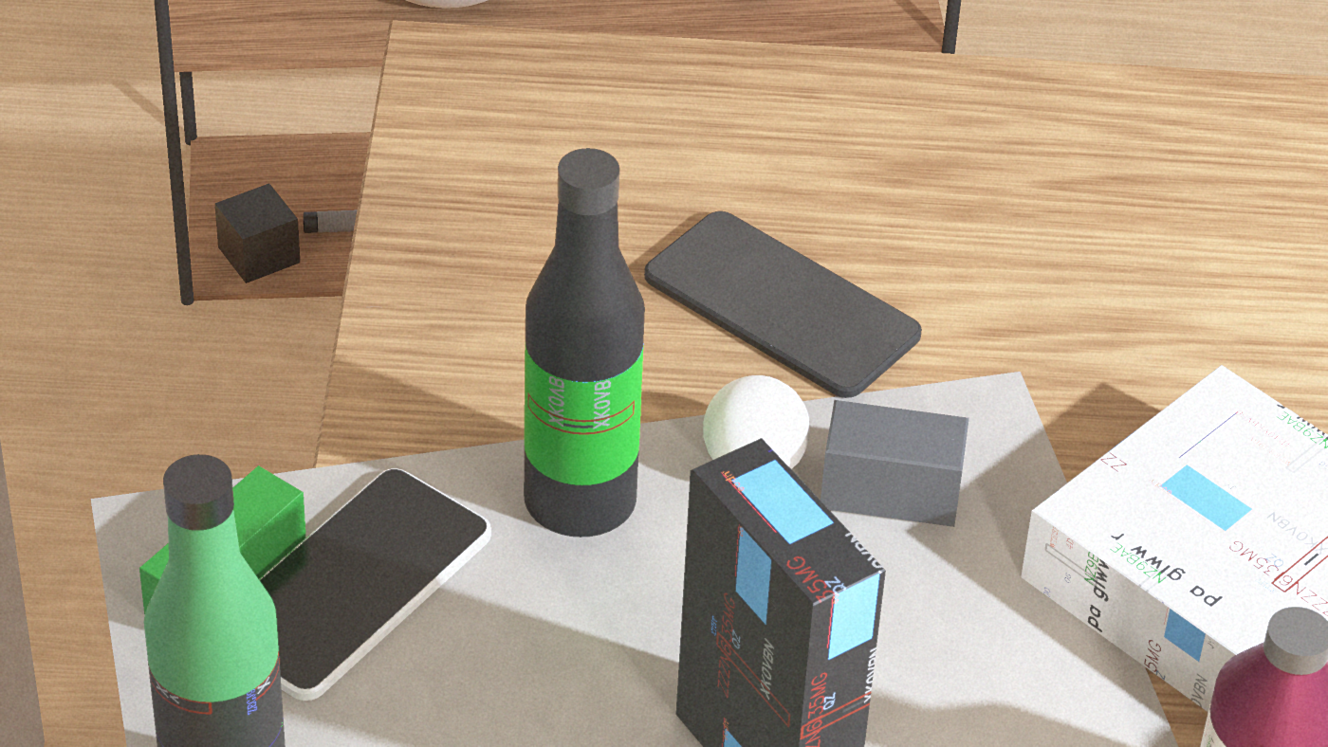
[request] How far into the scene is the phone at column 783, row 303, counting from the camera? In feet, please.
[reply] 6.2 feet
[request] How far into the scene is the block at column 894, row 463, counting from the camera? In feet, please.
[reply] 5.8 feet
[request] How far into the scene is the box at column 773, row 610, counting from the camera? In feet, please.
[reply] 5.1 feet
[request] How far into the scene is the bottle at column 583, row 361, counting from the camera? In feet, please.
[reply] 5.6 feet
[request] How far into the scene is point column 681, row 637, counting from the camera? In feet, please.
[reply] 5.4 feet
[request] How far into the scene is point column 187, row 661, counting from the camera? In feet, please.
[reply] 5.0 feet
[request] From this vantage point, how far off is point column 623, row 728? In feet, please.
[reply] 5.6 feet
